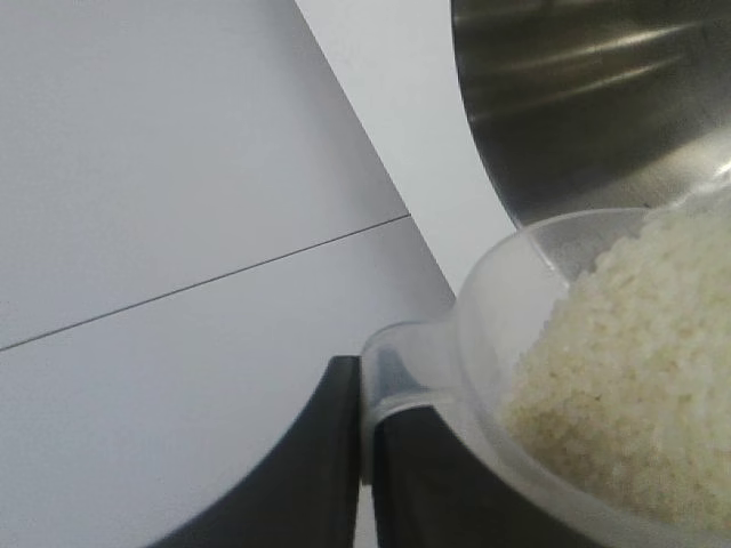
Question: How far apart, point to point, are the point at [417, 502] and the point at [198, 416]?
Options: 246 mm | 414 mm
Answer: 414 mm

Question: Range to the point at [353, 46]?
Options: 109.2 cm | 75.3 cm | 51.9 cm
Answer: 51.9 cm

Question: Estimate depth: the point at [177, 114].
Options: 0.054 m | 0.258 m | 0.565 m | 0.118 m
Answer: 0.565 m

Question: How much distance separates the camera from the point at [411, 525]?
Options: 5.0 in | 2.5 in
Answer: 2.5 in

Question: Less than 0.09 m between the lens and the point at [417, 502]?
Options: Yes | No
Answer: Yes

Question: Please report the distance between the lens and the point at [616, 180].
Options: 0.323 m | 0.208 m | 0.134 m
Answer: 0.208 m

